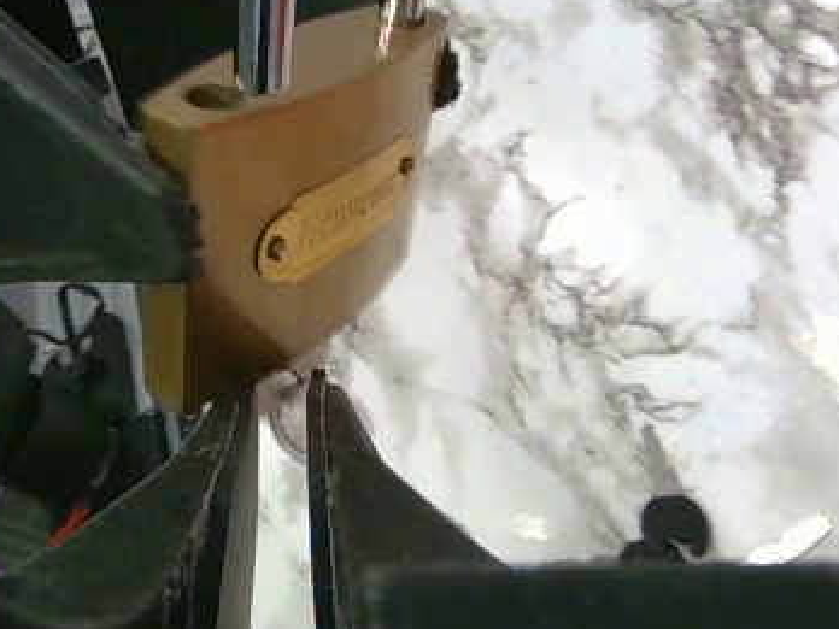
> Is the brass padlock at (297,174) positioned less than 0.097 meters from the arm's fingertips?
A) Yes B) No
A)
